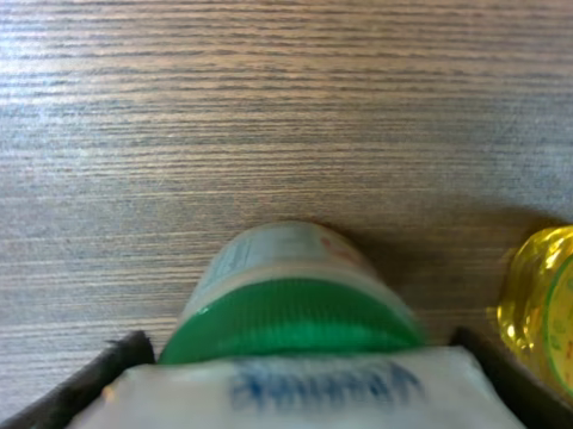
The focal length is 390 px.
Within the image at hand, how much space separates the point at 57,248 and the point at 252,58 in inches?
3.84

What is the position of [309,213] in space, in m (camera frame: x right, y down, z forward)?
(0.009, 0.000, 0.143)

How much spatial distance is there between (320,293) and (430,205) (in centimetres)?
8.0

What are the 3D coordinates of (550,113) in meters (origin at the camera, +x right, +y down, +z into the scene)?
(0.097, -0.037, 0.135)

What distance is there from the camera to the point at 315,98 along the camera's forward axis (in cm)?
13.5

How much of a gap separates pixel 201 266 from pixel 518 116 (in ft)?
0.42

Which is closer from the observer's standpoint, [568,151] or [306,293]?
[306,293]

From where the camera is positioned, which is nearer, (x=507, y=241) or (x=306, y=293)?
(x=306, y=293)

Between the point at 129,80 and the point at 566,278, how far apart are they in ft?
0.52

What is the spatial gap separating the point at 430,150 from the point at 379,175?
0.02m

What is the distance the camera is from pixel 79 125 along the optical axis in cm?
13.7

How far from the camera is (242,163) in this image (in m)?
0.14

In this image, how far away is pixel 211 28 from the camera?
0.13 m

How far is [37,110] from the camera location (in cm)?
13.6

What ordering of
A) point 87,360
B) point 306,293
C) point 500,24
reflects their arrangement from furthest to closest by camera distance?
point 87,360 → point 500,24 → point 306,293

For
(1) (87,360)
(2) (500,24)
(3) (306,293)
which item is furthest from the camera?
(1) (87,360)

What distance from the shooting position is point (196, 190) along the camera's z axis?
0.14 meters

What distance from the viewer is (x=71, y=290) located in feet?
0.49

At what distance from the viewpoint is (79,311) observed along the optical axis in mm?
150

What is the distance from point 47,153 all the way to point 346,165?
105mm

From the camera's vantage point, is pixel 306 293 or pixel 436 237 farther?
pixel 436 237

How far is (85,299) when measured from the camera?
14.9 cm

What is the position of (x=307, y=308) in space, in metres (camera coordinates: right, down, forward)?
(0.004, 0.018, 0.075)
